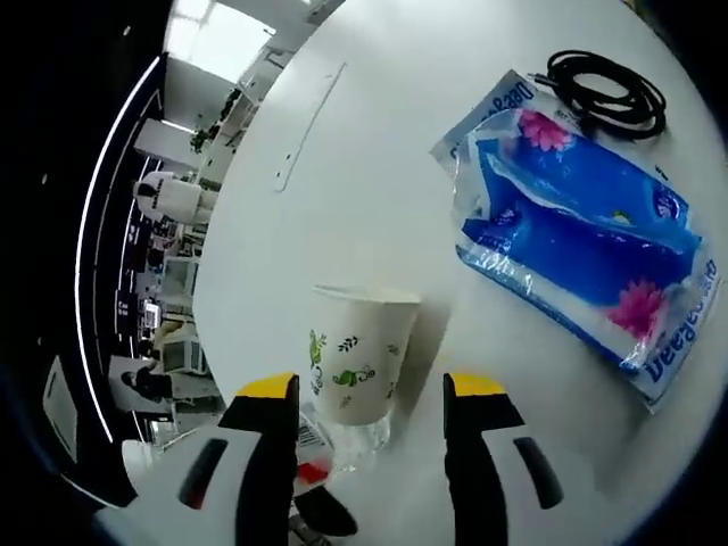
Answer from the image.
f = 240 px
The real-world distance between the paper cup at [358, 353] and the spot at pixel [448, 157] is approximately 13 cm.
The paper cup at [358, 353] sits 12 cm from the camera.
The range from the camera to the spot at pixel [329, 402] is 12 cm.
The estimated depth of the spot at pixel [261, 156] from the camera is 46 cm.
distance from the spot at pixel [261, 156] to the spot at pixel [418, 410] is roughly 56 cm
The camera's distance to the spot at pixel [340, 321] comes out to 12 cm.
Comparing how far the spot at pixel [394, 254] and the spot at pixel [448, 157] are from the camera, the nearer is the spot at pixel [448, 157].
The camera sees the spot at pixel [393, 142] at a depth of 20 cm.
